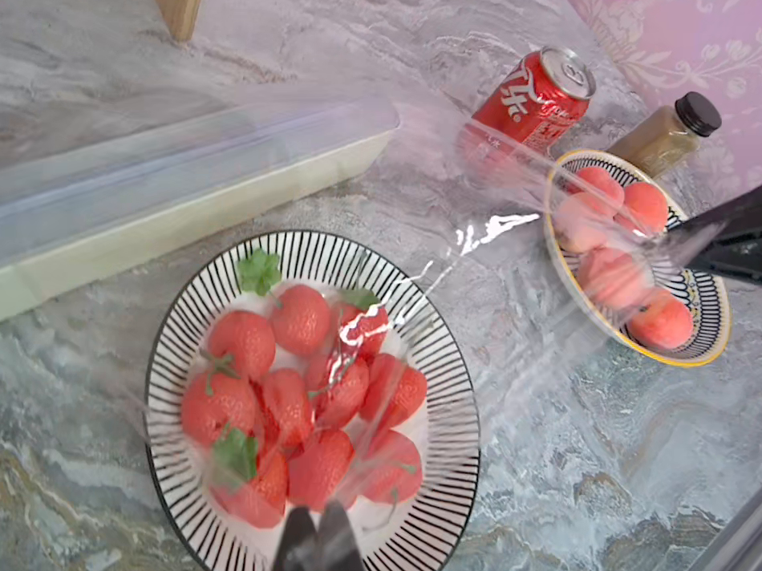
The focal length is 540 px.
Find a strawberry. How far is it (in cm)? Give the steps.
Pixel: (246, 342)
Edges: (217, 320), (273, 363)
Apparent size = √((273 − 217)² + (363 − 320)²) = 71 px
Actual size ≈ 3.9 cm
Depth = focal length × actual size / apparent size = 540 × 3.9 / 71 = 29.7 cm
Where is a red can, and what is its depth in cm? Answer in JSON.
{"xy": [533, 99], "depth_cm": 43.0}
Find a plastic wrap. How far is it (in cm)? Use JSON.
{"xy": [472, 242], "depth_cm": 46.9}
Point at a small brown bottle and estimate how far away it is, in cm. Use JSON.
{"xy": [662, 135], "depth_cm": 53.2}
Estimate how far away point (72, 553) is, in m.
0.26
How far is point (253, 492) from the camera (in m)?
0.27
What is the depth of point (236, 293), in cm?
34.0
